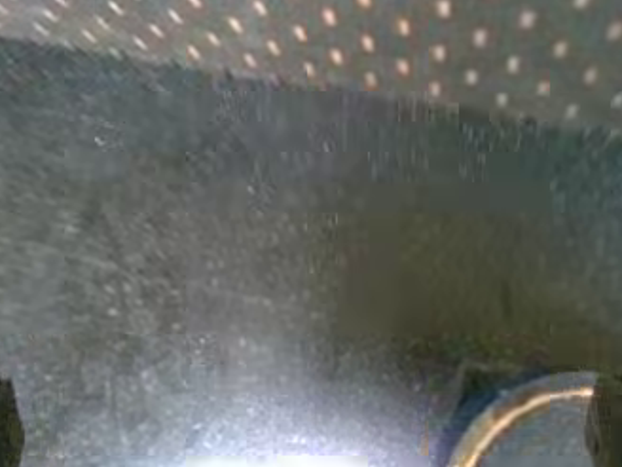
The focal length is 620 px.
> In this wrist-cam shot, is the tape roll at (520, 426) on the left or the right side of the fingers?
right
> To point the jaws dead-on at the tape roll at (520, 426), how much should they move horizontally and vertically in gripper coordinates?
right: 0.076 m, down: 0.104 m
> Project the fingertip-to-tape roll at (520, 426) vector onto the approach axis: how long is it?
0.084 m
